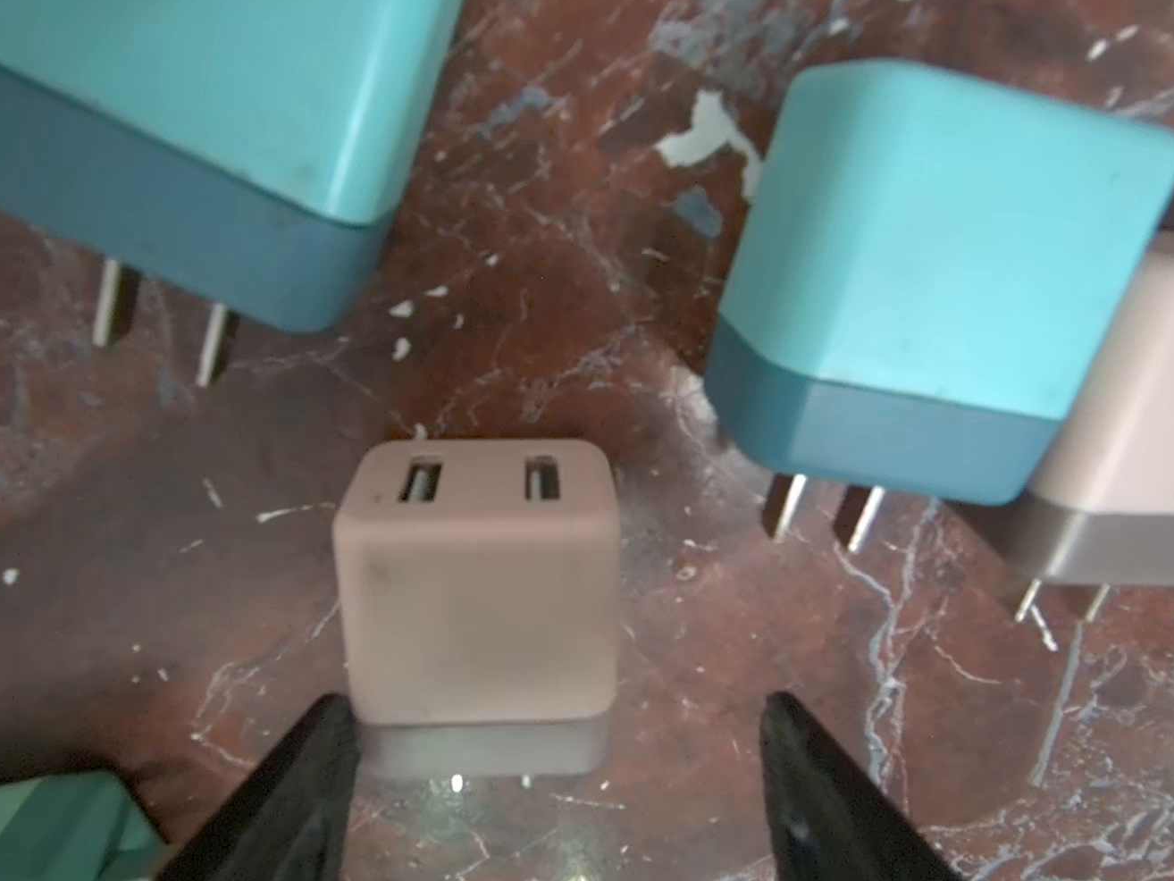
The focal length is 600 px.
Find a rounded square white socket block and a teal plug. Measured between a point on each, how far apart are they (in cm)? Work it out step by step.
Rounded square white socket block: at (476, 576), depth ~ 8.2 cm
Teal plug: at (959, 207), depth ~ 6.6 cm
Gap across the image ~ 7.0 cm
Depth gap = 8.2 - 6.6 = 1.6 cm
Total distance = sqrt(gap across the image**2 + depth gap**2) = sqrt(7.0**2 + 1.6**2) = 7.2 cm
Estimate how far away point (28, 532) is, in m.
0.106
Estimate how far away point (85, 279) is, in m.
0.090
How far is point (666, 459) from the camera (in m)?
0.106
